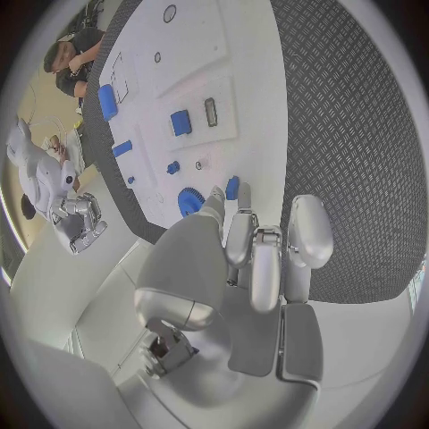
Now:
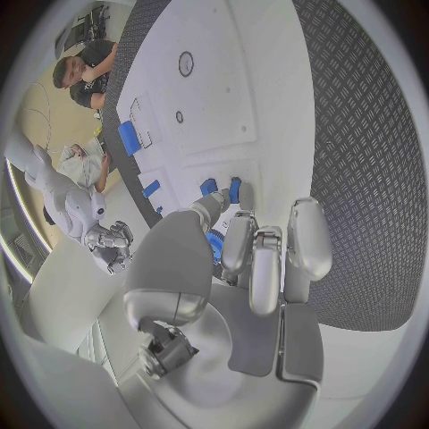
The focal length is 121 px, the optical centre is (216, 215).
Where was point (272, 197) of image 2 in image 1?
[247, 113]
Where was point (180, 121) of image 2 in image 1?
[158, 60]
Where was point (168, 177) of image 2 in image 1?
[141, 134]
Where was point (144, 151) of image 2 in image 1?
[120, 111]
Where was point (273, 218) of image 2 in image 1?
[252, 140]
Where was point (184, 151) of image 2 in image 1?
[158, 90]
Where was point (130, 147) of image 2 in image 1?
[107, 110]
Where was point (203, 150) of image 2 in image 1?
[177, 81]
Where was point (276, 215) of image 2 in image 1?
[254, 136]
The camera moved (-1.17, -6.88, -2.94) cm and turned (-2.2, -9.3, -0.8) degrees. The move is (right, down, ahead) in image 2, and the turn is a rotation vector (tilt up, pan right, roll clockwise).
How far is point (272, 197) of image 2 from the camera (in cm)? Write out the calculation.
In image 1: (247, 113)
Lens distortion: too large to triangulate
Depth by eye ≈ 12.2 cm
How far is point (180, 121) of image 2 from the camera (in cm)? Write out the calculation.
In image 1: (158, 60)
Lens distortion: too large to triangulate
Depth by eye ≈ 12.9 cm
